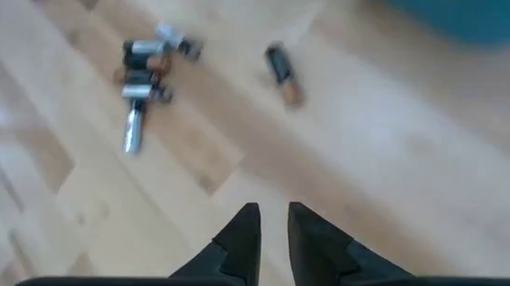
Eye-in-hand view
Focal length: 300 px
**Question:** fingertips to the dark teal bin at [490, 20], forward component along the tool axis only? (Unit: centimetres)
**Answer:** Approx. 10.7 centimetres.

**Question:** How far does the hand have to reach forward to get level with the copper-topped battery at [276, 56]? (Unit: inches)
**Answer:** About 5.8 inches, forward only.

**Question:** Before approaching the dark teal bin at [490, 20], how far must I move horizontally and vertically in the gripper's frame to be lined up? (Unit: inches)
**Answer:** The alignment correction needed for the dark teal bin at [490, 20] in the gripper frame is 5.5 inches to the right and 3.0 inches up.

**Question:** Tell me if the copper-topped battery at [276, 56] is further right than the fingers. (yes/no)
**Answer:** yes

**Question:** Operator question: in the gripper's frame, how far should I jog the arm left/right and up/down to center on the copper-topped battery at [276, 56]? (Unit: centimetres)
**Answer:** Move the gripper 1.5 centimetres to the right and 5.4 centimetres up.

